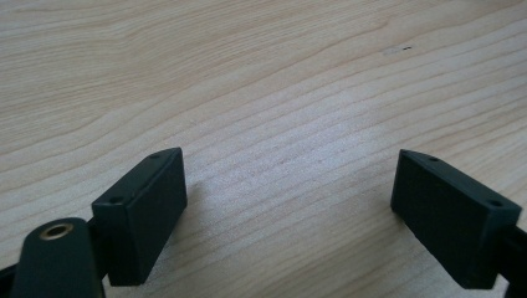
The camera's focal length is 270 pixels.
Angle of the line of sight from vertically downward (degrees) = 27
